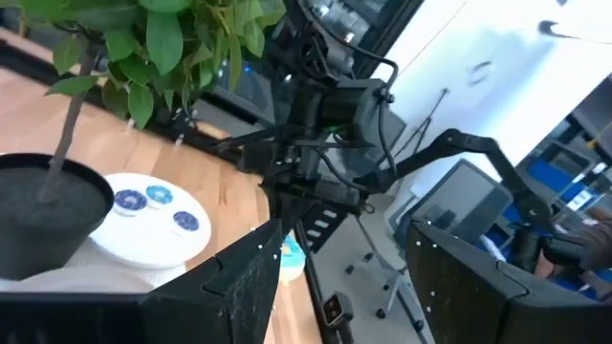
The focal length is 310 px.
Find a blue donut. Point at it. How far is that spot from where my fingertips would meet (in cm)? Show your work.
Where the fingertips would meet: pixel (337, 229), depth ≈ 11.0 cm
Blue donut: pixel (185, 220), depth ≈ 51.1 cm
Ahead = object depth − fingertip depth = 51.1 − 11.0 = 40.1 cm
Right of the fingertips ≈ -21.3 cm
Down from the fingertips ≈ 5.5 cm
Distance = √(ahead² + right² + down²) = √(40.1² + (-21.3)² + 5.5²) = 45.7 cm
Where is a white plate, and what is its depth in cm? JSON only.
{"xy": [83, 278], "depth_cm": 35.3}
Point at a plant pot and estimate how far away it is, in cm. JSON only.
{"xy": [45, 229], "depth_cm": 29.1}
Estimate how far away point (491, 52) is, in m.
2.681
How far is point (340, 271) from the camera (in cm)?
228.4
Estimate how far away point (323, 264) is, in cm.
223.9
